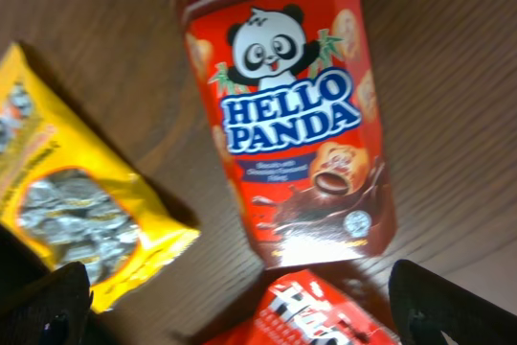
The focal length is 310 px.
Up-down offset from the TCP line to the Hello Panda pack at (x=279, y=53), per the wrist camera? Roughly is fine.
=> A correction of 0.06 m up.
Along the approach axis only, how far from the fingertips to the Hello Panda pack at (x=279, y=53)? Roughly is fine.
=> Roughly 0.06 m ahead of the tips.
Say whether the Hello Panda pack at (x=279, y=53) is left of the gripper. Answer yes or no.
=> no
